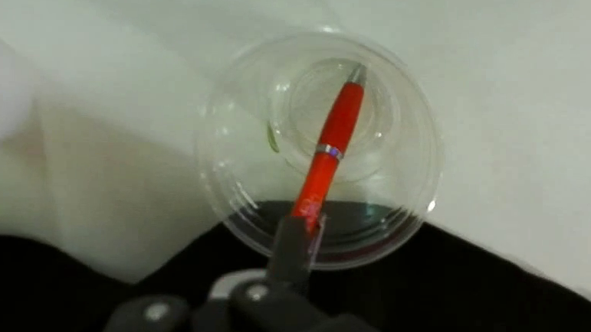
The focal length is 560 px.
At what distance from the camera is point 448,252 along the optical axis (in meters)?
0.290

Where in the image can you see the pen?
(340,122)

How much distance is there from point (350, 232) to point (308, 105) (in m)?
0.069

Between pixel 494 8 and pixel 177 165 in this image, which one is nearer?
pixel 494 8

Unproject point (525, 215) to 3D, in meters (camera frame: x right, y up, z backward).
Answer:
(0.119, -0.026, -0.281)

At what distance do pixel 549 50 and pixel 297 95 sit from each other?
12.2cm

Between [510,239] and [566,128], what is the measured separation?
0.209 ft

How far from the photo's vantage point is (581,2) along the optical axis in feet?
0.807

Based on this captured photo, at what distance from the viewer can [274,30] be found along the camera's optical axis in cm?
27.5

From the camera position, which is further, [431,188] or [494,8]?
[431,188]

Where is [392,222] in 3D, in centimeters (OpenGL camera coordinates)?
(5.1, -3.0, -29.0)

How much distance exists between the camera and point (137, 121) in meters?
0.302

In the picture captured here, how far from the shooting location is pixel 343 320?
0.324 feet

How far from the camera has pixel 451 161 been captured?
0.279 meters

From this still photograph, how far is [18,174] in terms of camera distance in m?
0.325

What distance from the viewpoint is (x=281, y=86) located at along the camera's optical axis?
0.926 ft

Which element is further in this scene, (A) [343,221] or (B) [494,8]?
(A) [343,221]

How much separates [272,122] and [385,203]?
7.2cm

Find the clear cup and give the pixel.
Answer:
(378, 157)
